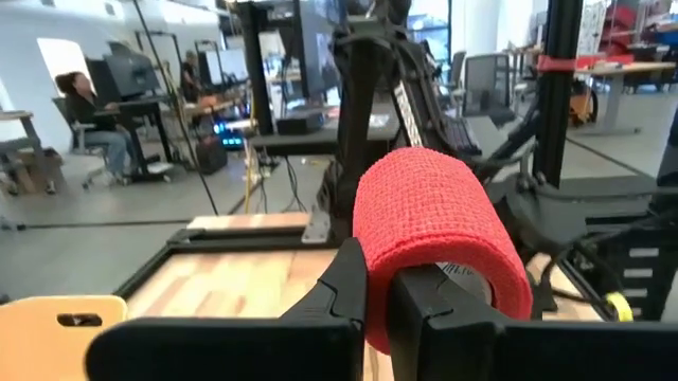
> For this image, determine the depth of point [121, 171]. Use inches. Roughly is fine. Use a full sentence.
Point [121, 171] appears at a camera distance of 159 inches.
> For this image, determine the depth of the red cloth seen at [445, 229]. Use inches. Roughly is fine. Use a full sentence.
The red cloth seen at [445, 229] appears at a camera distance of 3 inches.
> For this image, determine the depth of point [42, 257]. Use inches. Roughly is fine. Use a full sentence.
Point [42, 257] appears at a camera distance of 103 inches.
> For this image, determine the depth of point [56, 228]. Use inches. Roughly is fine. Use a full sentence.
Point [56, 228] appears at a camera distance of 124 inches.
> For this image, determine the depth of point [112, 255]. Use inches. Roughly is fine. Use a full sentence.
Point [112, 255] appears at a camera distance of 101 inches.
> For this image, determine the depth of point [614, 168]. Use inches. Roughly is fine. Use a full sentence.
Point [614, 168] appears at a camera distance of 121 inches.
